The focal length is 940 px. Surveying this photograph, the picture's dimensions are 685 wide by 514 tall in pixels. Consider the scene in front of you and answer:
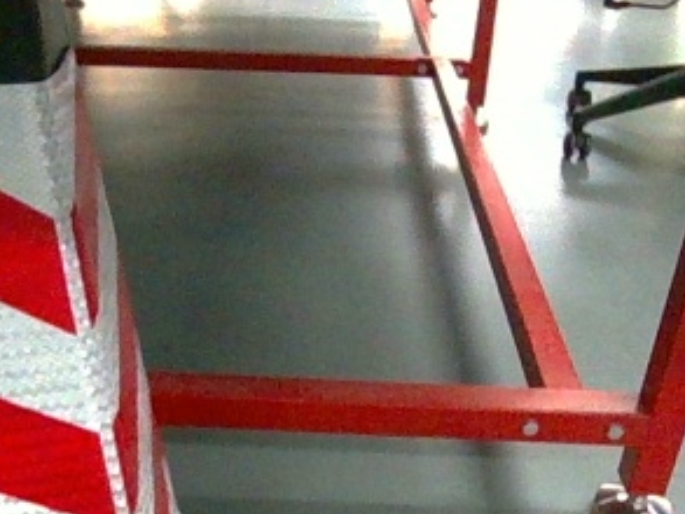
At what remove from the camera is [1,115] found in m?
0.471

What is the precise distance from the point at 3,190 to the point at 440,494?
63.9 cm

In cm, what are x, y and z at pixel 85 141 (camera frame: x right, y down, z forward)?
(-14.9, -6.6, 54.3)

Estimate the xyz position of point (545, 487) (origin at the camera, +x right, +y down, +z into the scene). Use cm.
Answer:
(21.9, 24.9, 100.2)

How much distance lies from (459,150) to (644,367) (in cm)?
55.1

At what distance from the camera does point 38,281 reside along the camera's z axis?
0.499 m

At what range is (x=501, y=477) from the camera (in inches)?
39.79

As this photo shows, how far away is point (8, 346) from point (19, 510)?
0.353ft

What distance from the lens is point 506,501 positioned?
3.206 feet

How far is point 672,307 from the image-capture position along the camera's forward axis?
84.5 cm

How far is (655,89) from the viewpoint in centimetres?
205.0

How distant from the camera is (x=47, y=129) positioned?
1.575 ft

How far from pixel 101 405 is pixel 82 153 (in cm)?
14.5

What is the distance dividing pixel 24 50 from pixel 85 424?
209 millimetres

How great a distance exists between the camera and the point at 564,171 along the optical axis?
1.948m

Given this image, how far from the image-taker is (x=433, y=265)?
1504mm

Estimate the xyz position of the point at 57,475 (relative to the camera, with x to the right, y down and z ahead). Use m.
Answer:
(-0.169, 0.129, 0.537)

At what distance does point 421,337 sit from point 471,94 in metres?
0.975
